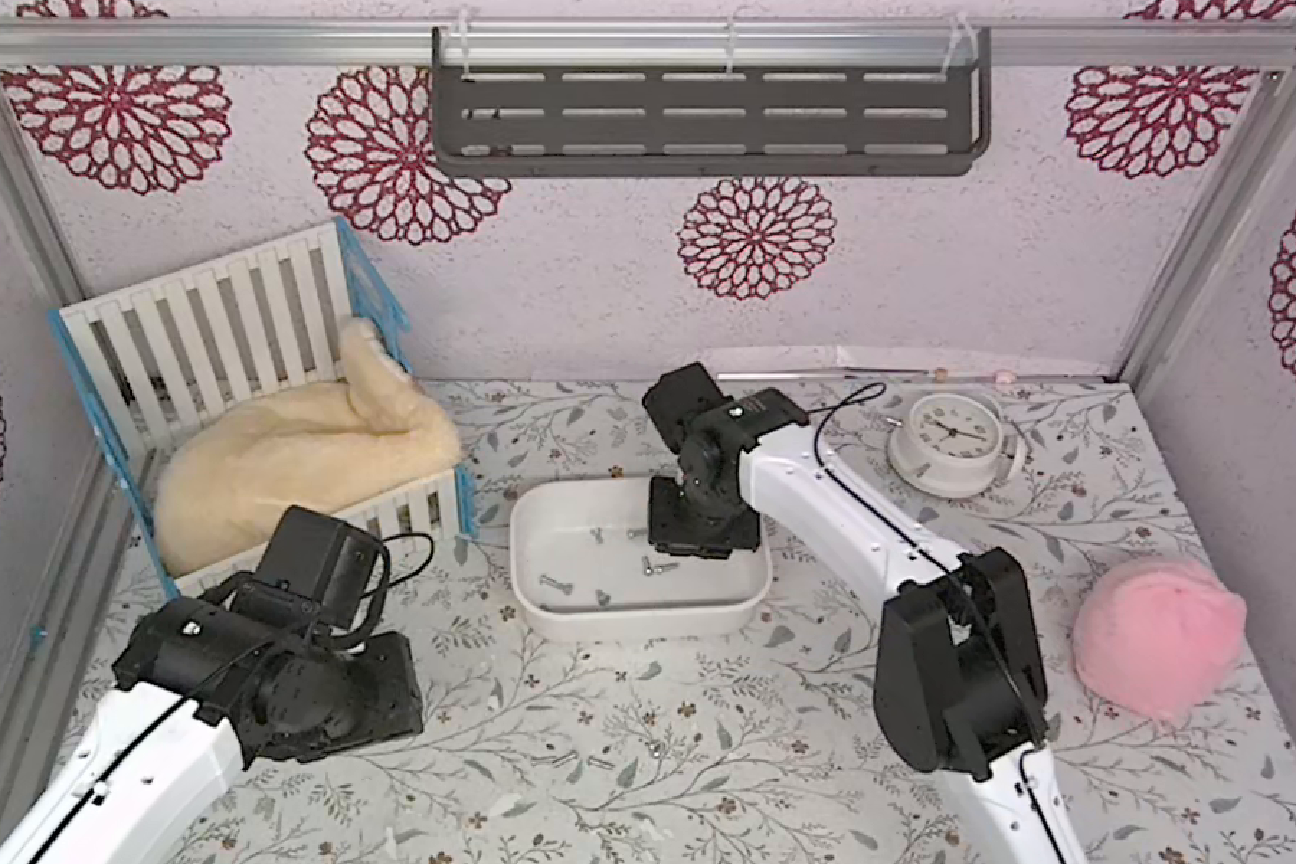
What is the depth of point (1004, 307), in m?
1.228
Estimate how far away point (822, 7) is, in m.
0.958
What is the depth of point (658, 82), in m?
0.954
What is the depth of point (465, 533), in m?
1.095
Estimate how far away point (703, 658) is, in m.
1.013
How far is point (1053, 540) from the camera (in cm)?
110.3
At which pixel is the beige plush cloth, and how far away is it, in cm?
(238, 468), 103.6 cm
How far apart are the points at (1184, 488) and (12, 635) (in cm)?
123.6
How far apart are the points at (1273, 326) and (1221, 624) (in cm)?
32.2
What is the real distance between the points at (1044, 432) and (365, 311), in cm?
75.9
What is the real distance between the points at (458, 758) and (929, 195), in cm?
74.1
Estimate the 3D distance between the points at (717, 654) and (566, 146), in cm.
48.7
